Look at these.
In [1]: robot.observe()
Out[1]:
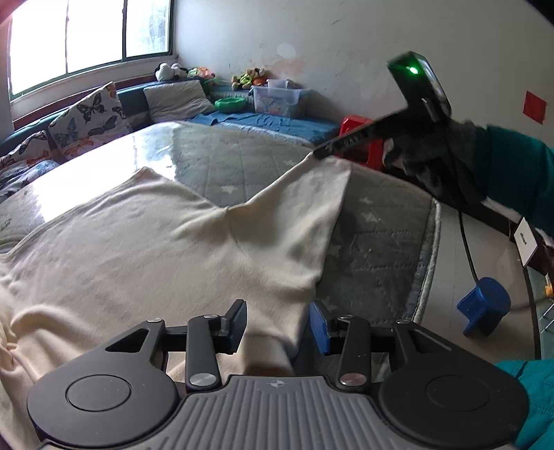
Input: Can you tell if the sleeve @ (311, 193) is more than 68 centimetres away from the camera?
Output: nope
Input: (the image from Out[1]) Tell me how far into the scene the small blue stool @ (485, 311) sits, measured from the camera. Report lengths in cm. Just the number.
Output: 84.3
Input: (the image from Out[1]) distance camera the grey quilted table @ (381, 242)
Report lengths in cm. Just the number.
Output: 26.0
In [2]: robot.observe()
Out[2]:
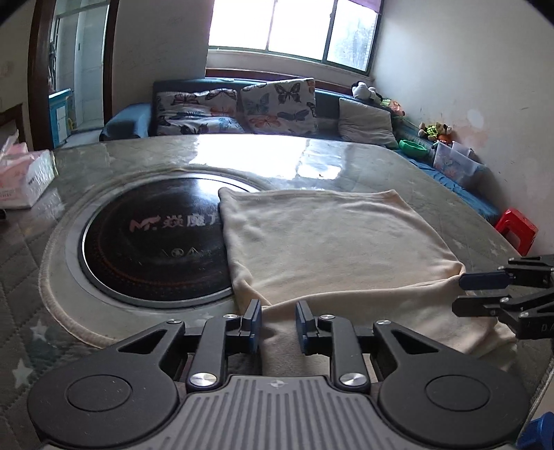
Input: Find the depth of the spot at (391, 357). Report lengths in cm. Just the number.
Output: 7.1
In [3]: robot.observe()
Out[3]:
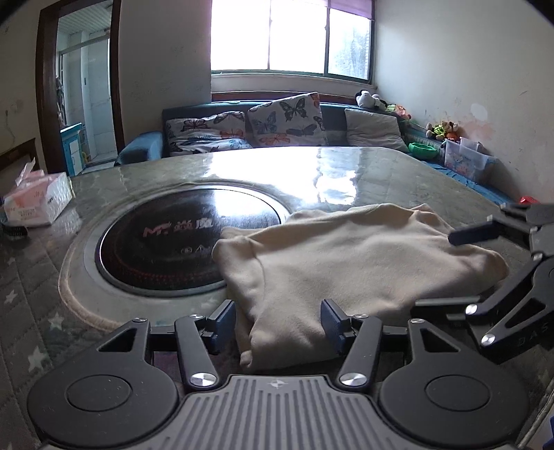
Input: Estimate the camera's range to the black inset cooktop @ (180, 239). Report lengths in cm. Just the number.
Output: 27.7
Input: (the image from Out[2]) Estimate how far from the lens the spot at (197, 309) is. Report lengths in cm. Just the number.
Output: 19.0
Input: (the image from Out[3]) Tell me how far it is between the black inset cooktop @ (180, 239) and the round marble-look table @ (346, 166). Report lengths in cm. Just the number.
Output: 37.9
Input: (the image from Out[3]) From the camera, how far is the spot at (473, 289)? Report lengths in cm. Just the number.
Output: 18.2
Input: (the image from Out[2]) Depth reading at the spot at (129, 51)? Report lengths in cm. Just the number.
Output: 129.3
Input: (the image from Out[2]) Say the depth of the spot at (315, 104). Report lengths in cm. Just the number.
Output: 187.5
